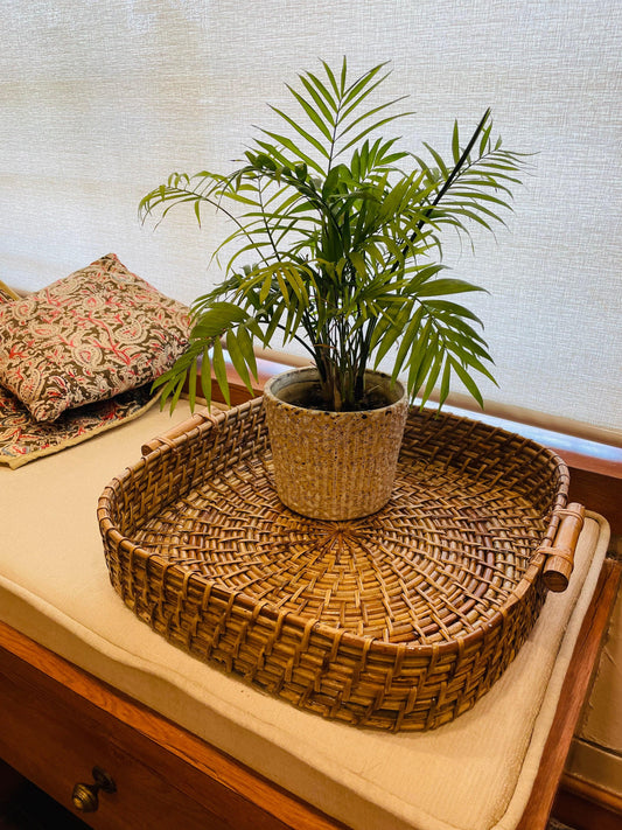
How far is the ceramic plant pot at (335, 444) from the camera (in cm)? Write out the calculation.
Endpoints: (316, 369), (316, 519)
True size ≈ 18.0 cm
Apparent size = 519 − 369 = 150 px
Focal length ≈ 620 px
Distance from the camera = focal length × true size ÷ apparent size = 620 × 18.0 ÷ 150 = 74.4 cm
